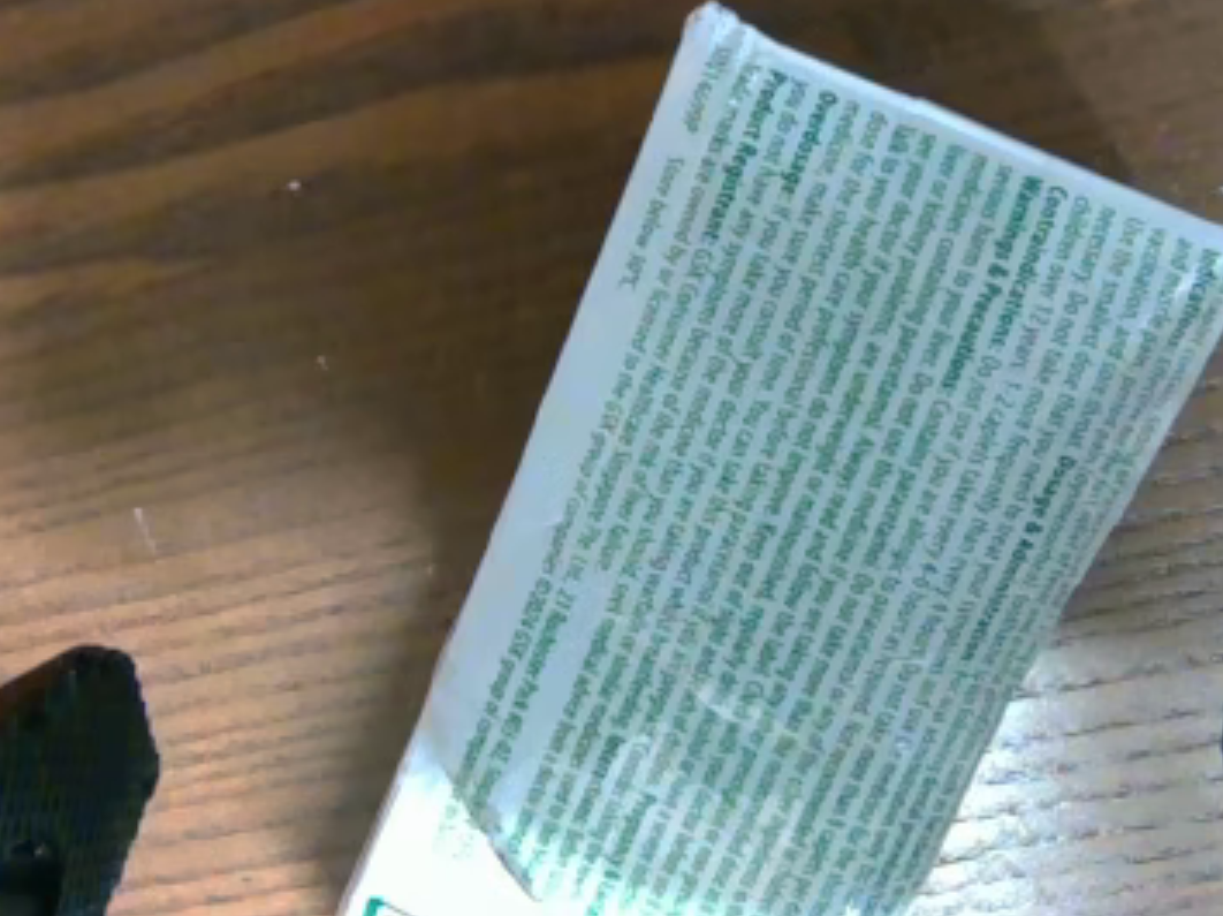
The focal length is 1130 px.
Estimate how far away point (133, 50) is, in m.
0.125
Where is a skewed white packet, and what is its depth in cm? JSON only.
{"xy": [903, 319], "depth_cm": 9.1}
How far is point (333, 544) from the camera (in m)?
0.132
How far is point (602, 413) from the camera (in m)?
0.095
